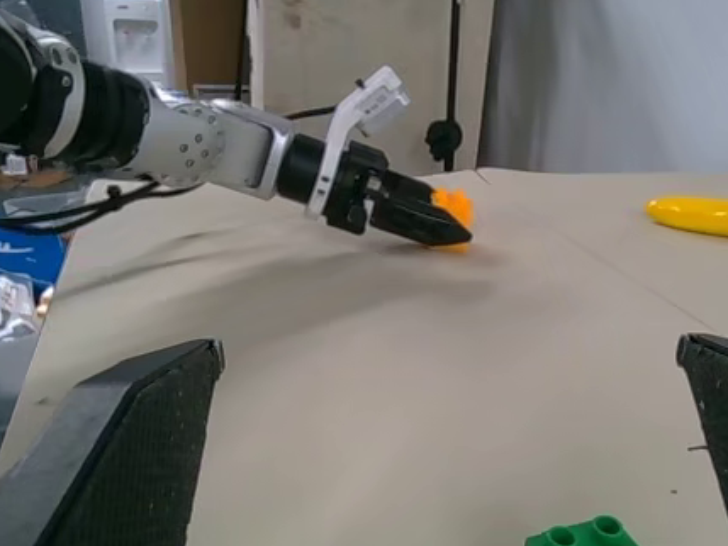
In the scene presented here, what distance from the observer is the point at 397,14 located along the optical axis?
3.604 feet

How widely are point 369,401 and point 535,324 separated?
0.439ft

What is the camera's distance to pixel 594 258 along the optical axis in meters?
0.519

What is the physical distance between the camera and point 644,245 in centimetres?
55.4

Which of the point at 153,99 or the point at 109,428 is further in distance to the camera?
the point at 153,99

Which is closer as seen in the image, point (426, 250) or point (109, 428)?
point (109, 428)

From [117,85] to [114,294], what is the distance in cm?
12.4

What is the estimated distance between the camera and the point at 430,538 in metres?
0.238

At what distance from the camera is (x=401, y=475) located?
0.888 ft

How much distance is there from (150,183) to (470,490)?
0.323m

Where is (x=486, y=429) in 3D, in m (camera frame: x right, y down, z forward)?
(0.056, 0.072, 0.301)

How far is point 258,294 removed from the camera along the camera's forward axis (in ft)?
1.416

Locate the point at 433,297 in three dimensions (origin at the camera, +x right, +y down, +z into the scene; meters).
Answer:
(0.045, 0.016, 0.435)

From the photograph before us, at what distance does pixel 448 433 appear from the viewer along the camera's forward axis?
0.977ft

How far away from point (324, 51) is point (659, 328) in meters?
0.835

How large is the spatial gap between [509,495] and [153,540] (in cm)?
20.8

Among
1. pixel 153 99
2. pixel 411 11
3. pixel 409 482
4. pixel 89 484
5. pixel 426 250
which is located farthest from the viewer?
pixel 411 11

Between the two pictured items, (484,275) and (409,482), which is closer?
(409,482)

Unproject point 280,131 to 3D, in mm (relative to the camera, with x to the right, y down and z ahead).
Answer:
(-58, -100, 485)

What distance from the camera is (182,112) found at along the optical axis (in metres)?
0.436

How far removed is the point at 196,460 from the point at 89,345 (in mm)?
304

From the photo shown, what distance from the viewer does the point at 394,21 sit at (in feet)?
3.613

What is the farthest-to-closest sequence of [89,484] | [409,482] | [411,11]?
[411,11] → [409,482] → [89,484]
